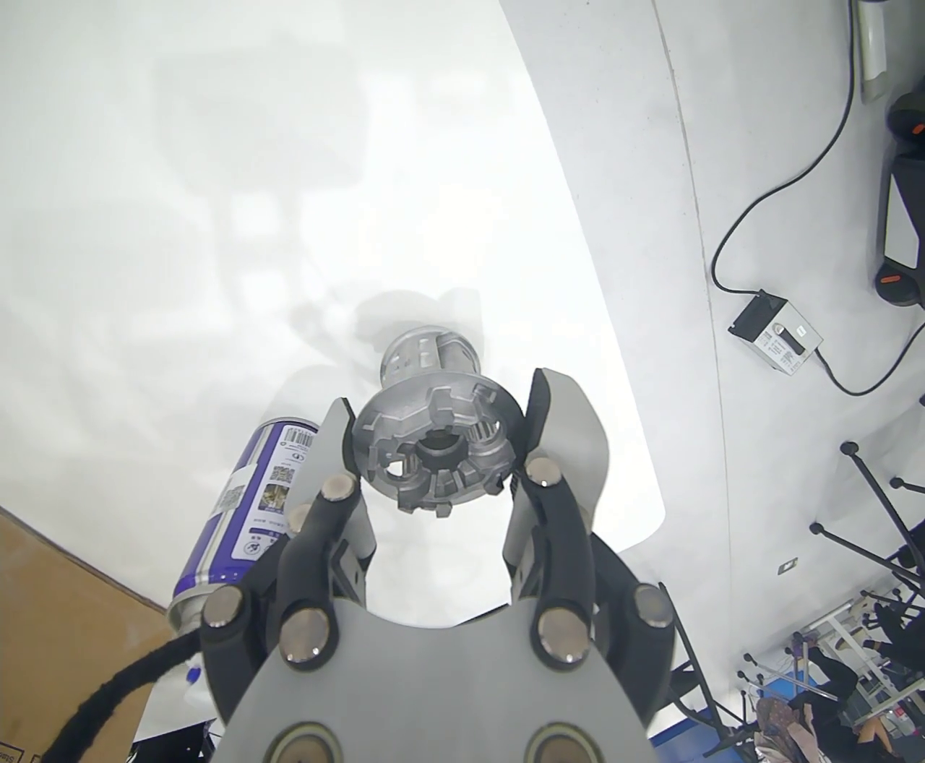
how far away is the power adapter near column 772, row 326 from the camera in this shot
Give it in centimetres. 88.8 centimeters
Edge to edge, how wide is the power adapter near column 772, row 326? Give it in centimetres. 14.9 centimeters
